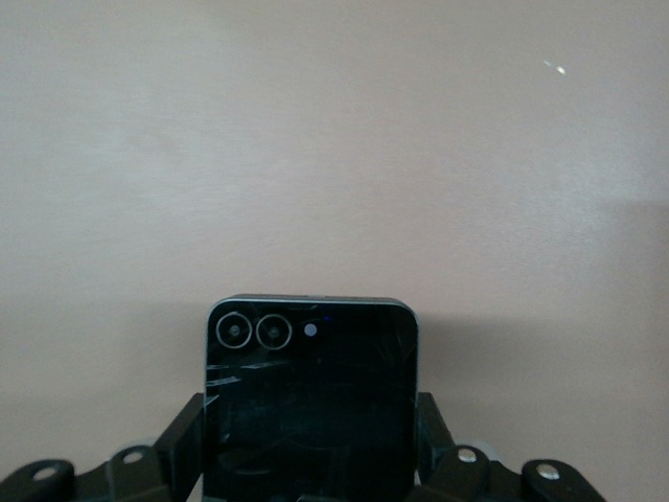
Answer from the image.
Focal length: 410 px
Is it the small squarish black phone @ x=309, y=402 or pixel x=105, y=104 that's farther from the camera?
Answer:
pixel x=105, y=104
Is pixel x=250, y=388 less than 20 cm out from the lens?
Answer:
yes
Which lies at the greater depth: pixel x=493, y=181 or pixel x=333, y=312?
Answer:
pixel x=493, y=181
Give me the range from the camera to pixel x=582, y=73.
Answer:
22.9 cm
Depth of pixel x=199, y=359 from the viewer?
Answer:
20.4 cm
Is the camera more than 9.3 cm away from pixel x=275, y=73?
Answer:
yes
